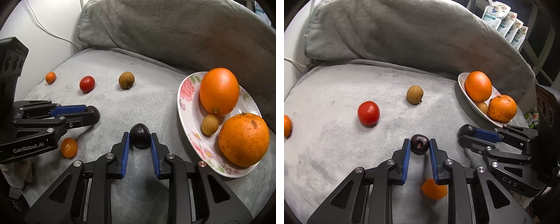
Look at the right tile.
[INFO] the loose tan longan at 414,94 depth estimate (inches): 6.5
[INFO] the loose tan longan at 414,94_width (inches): 1.0
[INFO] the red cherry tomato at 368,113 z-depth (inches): 4.8
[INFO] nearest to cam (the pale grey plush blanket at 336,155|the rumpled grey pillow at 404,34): pale grey plush blanket
